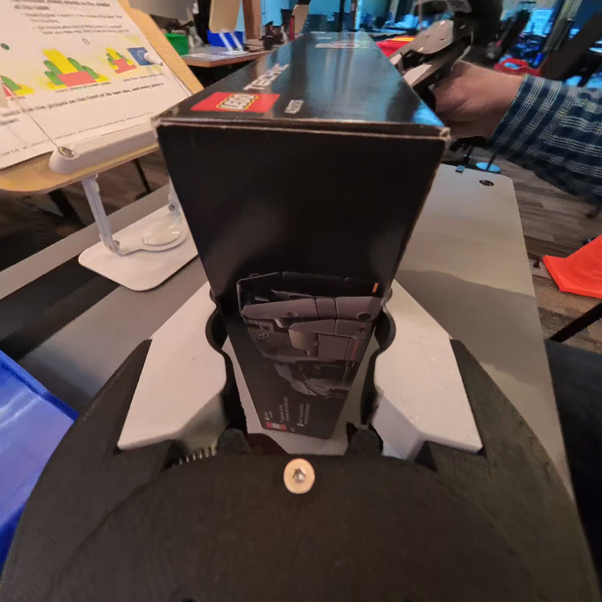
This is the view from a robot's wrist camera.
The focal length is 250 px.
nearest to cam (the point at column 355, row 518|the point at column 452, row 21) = The point at column 355, row 518.
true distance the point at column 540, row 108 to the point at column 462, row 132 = 3.1 in.
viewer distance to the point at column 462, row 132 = 14.0 in.
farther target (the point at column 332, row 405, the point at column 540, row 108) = The point at column 540, row 108.
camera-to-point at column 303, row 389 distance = 6.0 in.
